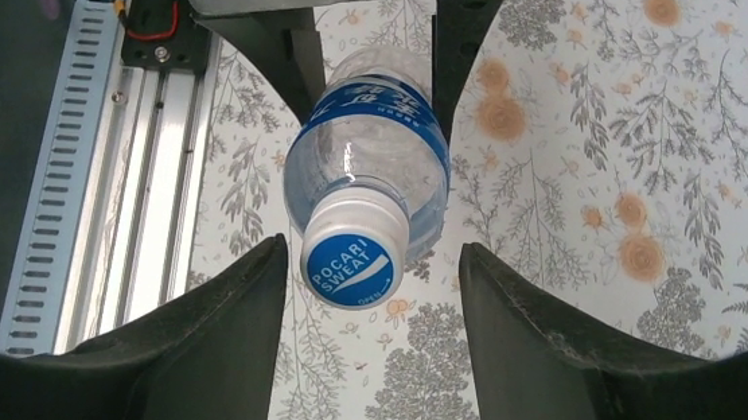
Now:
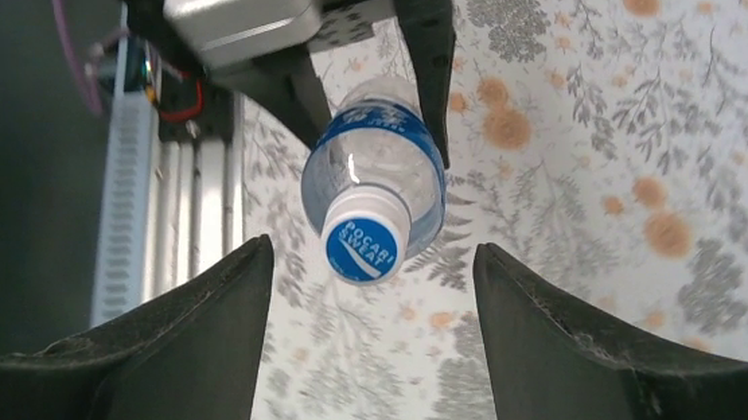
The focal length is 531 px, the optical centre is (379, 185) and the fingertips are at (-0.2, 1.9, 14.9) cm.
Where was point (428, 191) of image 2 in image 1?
[432, 198]
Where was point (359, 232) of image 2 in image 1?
[355, 249]
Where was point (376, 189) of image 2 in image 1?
[376, 193]
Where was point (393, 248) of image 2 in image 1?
[390, 272]
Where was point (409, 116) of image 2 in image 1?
[421, 103]
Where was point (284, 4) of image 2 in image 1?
out of view
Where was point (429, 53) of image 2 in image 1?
[460, 36]
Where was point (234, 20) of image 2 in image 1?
out of view
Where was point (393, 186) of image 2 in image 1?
[395, 190]
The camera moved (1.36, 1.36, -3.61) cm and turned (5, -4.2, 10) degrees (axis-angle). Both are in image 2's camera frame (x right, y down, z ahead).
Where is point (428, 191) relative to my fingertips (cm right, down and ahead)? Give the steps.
Match in image 1: (432, 198)
Lens distortion: small
Corrected for the turn = (432, 198) rotated by (-5, 4.2, -10) degrees = (477, 232)
Shift in x = 477 - 428 = 49 px
Pixels from centre = 477 - 379 = 98 px
Depth = (focal length * move right - pixels from centre * move ahead) / shift = (531 * 1.36 - 98 * (-3.61)) / 49 = (722.16 - (-353.78)) / 49 = 1075.94 / 49 = 22.0 cm
Right of the camera = (x - centre x) * depth / focal length = (428 - 379) * 22.0 / 531 = 2.0 cm
Down from the camera = (y - centre y) * depth / focal length = (191 - 185) * 22.0 / 531 = 0.2 cm
From the fingertips = (right, down, depth) - fingertips = (2.0, 0.2, 22.0) - (-0.2, 1.9, 14.9) = (2.2, -1.7, 7.1) cm
Between the fingers? no
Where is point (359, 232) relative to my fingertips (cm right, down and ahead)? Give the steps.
Match in image 1: (355, 249)
Lens distortion: small
Corrected for the turn = (355, 249) rotated by (-5, 4.2, -10) degrees = (409, 296)
Shift in y = 296 - 232 = 64 px
Pixels from centre = 296 - 185 = 111 px
Depth = (focal length * move down - pixels from centre * move ahead) / shift = (531 * 1.36 - 111 * (-3.61)) / 64 = (722.16 - (-400.71)) / 64 = 1122.87 / 64 = 17.5 cm
Right of the camera = (x - centre x) * depth / focal length = (359 - 379) * 17.5 / 531 = -0.7 cm
Down from the camera = (y - centre y) * depth / focal length = (232 - 185) * 17.5 / 531 = 1.5 cm
From the fingertips = (right, down, depth) - fingertips = (-0.7, 1.5, 17.5) - (-0.2, 1.9, 14.9) = (-0.5, -0.4, 2.6) cm
Between the fingers? no
